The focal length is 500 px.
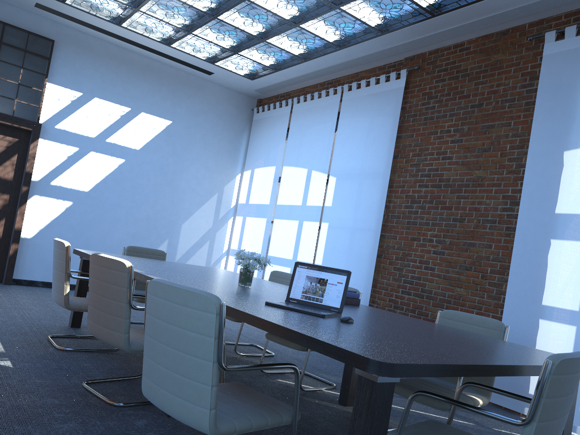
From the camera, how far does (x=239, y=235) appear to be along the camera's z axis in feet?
30.5

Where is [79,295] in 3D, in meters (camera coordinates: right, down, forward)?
(-2.20, 0.61, 5.25)

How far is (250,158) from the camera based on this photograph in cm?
942

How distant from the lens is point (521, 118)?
5.24 m

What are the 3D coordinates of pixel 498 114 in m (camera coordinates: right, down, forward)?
(2.27, -1.34, 5.47)

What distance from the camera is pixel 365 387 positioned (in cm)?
188

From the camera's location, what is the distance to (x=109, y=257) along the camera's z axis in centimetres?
321

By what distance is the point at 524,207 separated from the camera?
498cm

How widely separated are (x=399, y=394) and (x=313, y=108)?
572 cm

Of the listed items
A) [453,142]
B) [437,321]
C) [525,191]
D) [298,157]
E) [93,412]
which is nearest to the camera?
[93,412]

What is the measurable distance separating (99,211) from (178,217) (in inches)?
54.1

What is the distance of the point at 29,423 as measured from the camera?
8.82ft

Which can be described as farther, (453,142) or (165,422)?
(453,142)

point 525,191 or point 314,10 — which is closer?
point 525,191

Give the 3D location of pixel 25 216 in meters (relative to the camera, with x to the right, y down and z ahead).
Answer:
(-3.96, -0.32, 7.51)

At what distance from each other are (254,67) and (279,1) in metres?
2.31

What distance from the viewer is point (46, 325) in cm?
511

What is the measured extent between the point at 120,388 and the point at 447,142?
176 inches

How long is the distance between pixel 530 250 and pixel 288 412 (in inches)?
138

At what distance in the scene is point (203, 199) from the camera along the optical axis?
9.21m

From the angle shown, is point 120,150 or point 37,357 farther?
point 120,150

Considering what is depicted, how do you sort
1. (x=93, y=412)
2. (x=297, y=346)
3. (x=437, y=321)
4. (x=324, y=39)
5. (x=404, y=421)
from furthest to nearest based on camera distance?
(x=324, y=39) → (x=297, y=346) → (x=437, y=321) → (x=93, y=412) → (x=404, y=421)

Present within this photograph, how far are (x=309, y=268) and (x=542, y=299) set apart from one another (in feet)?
8.93
